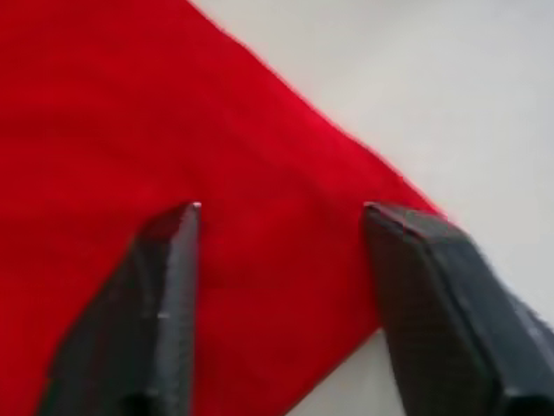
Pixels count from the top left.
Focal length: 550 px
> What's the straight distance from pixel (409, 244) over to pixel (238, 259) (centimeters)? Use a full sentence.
A straight line from pixel (409, 244) to pixel (238, 259) would be 3.3 cm long.
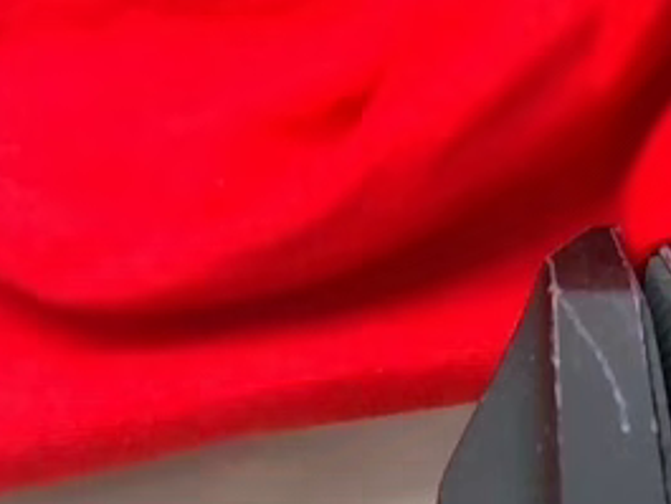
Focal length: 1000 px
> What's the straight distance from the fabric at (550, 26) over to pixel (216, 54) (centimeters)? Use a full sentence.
A straight line from the fabric at (550, 26) to pixel (216, 54) would be 6.9 cm long.
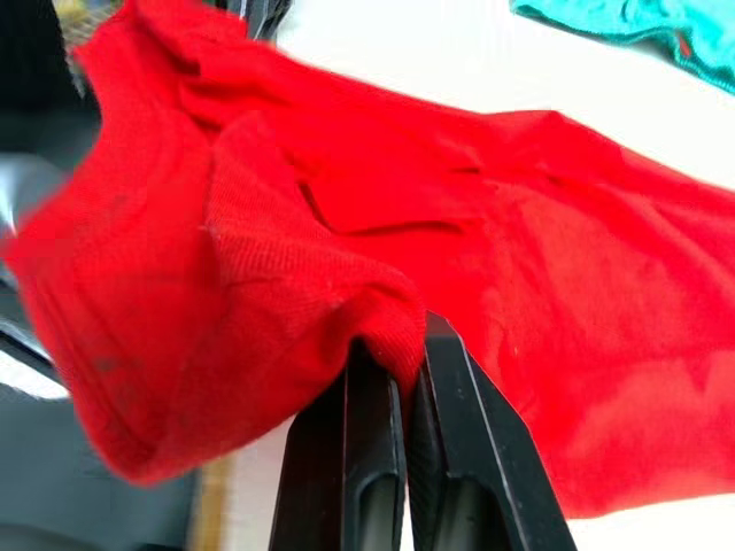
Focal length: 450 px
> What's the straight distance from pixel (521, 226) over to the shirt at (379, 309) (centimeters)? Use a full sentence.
A straight line from pixel (521, 226) to the shirt at (379, 309) would be 17.1 cm long.
